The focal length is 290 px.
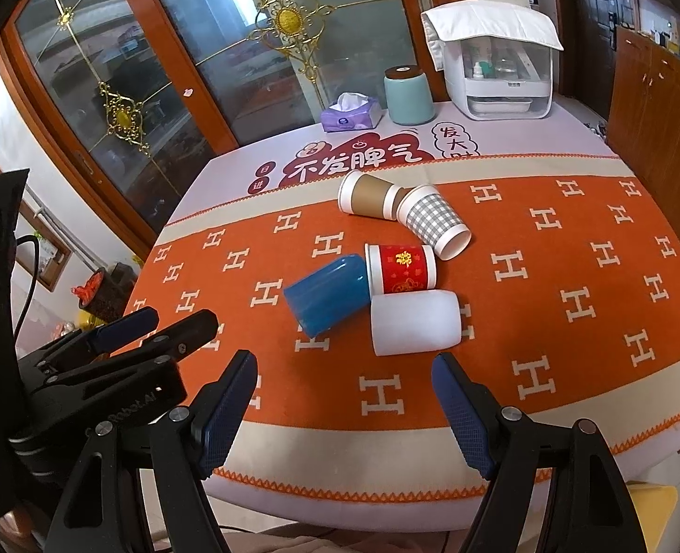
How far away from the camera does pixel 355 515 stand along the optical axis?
221 mm

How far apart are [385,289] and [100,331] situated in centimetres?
28.2

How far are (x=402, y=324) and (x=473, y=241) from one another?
7.30 inches

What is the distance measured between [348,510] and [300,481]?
0.064 meters

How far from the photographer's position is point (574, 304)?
27.3 cm

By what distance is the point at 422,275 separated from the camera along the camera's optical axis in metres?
0.317

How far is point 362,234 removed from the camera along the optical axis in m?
0.440

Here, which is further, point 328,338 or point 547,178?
point 547,178

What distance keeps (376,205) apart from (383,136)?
0.995 ft

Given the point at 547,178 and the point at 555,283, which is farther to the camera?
the point at 547,178

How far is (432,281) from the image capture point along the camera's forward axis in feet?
1.052

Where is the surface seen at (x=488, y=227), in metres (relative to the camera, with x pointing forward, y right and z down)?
(0.379, 0.219, -0.074)

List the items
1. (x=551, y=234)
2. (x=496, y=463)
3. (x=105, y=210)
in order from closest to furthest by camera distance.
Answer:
(x=496, y=463) < (x=551, y=234) < (x=105, y=210)

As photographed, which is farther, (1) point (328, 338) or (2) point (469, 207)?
(2) point (469, 207)

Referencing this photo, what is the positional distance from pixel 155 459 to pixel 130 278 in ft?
5.676

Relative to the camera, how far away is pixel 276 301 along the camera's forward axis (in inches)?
16.29

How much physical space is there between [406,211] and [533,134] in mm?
442

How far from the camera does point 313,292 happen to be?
1.089 ft

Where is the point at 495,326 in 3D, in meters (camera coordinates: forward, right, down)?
(0.298, 0.183, 0.058)

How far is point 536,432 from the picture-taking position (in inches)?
2.42

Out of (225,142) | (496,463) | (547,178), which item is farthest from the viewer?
(225,142)

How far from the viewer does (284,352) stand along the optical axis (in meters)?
0.362

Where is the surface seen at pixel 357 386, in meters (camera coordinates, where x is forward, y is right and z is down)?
(0.309, 0.020, 0.124)
